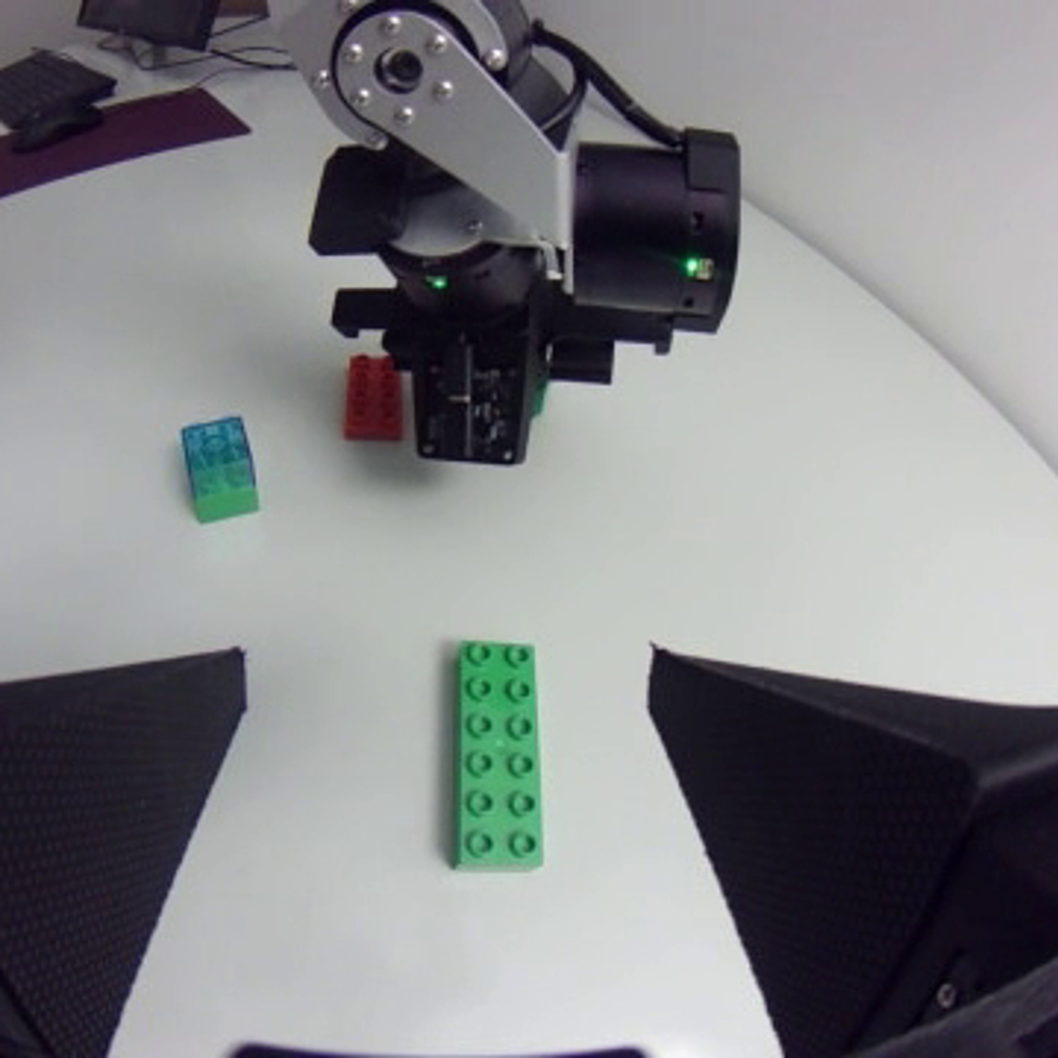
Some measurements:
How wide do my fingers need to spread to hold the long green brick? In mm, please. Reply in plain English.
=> 32 mm or so.
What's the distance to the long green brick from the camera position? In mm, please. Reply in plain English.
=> Looks like 245 mm.
